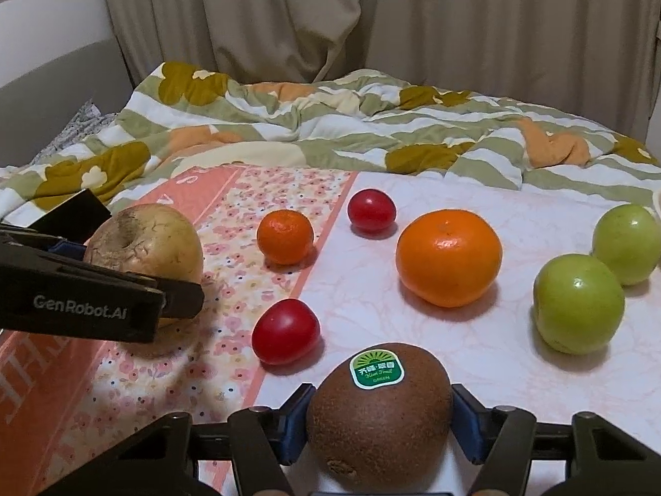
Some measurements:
**Question:** Depth comparison between the small mandarin seen at (x=285, y=236) and the brown kiwi seen at (x=379, y=415): which is farther?
**Answer:** small mandarin

**Question:** Is the breadth of the small mandarin seen at (x=285, y=236) smaller than 3.1 inches?
**Answer:** yep

